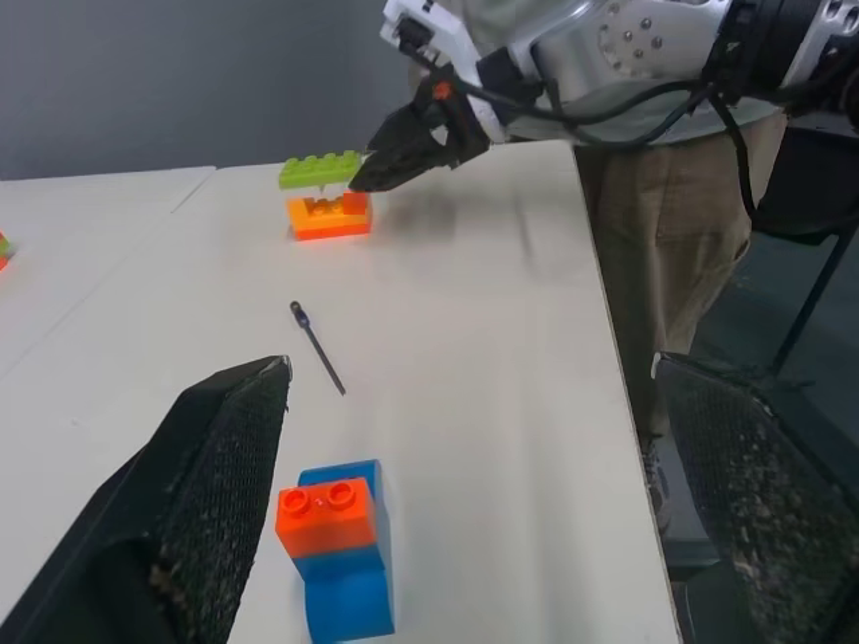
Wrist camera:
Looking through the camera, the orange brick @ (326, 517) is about 16.8 centimetres away.
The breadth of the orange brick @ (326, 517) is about 3.1 centimetres.
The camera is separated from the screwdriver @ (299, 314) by 34.3 centimetres.
